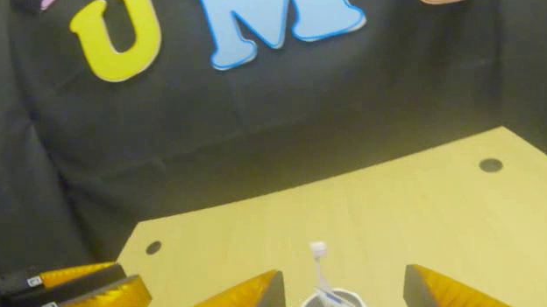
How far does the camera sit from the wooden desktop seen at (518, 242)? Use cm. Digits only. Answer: 30.5
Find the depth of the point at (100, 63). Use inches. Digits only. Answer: 25.4
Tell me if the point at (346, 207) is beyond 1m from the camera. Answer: no
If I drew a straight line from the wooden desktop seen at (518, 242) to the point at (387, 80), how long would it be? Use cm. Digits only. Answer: 46.4
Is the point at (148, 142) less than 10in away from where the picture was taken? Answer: no
